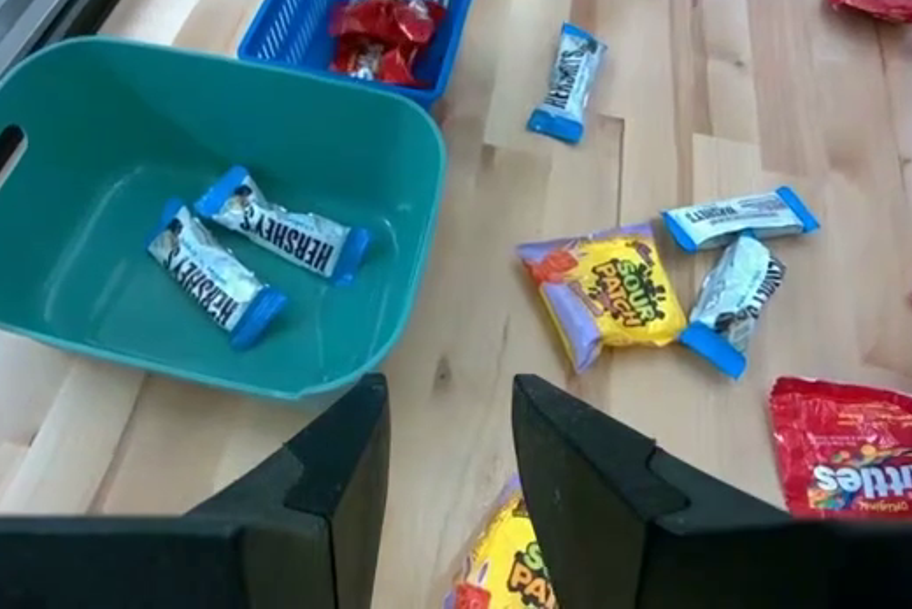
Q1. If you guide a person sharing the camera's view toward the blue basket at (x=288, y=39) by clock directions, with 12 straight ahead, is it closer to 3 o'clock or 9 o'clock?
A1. 9 o'clock

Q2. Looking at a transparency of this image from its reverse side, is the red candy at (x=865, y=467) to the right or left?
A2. left

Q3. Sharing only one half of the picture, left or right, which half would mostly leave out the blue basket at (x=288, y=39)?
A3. right

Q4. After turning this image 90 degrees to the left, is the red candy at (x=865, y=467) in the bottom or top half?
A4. top

